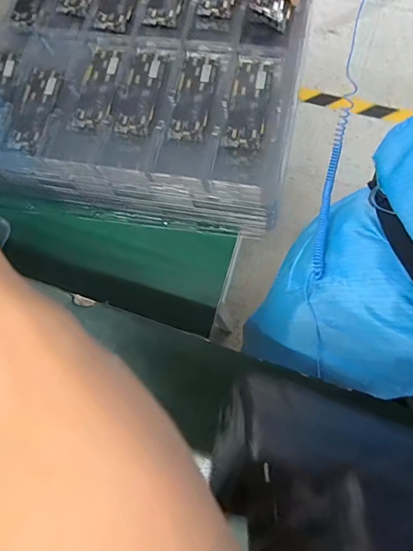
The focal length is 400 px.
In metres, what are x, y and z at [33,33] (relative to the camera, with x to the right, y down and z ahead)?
(-0.237, -0.331, 0.530)

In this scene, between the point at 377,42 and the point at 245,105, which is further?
the point at 377,42

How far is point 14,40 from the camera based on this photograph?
1.744 feet

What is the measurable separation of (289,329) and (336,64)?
1.013m

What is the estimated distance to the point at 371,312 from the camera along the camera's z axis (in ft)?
1.088

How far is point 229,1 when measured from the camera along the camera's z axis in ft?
1.641

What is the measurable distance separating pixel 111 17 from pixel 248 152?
0.900 feet

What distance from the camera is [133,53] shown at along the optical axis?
506 millimetres

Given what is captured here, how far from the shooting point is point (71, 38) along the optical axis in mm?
523

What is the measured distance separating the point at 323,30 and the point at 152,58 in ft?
2.771

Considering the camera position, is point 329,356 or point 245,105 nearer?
point 329,356

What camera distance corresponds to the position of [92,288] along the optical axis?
53.3 centimetres

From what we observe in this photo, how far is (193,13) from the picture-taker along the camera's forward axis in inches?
19.93

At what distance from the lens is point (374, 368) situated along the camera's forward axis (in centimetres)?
33.4

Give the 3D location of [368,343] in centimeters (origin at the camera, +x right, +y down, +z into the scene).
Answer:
(13.8, 5.7, 33.7)

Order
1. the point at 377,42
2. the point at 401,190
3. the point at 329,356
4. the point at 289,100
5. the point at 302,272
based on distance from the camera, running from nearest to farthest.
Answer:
1. the point at 401,190
2. the point at 329,356
3. the point at 302,272
4. the point at 289,100
5. the point at 377,42

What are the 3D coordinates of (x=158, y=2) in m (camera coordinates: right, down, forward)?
(-0.065, -0.371, 0.517)

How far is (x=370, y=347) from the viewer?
33.6 centimetres

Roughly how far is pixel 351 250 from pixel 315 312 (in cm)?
6.8

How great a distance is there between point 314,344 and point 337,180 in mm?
767

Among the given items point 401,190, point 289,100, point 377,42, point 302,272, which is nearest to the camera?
point 401,190

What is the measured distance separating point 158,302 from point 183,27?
1.201 feet

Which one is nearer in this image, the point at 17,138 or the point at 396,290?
the point at 396,290
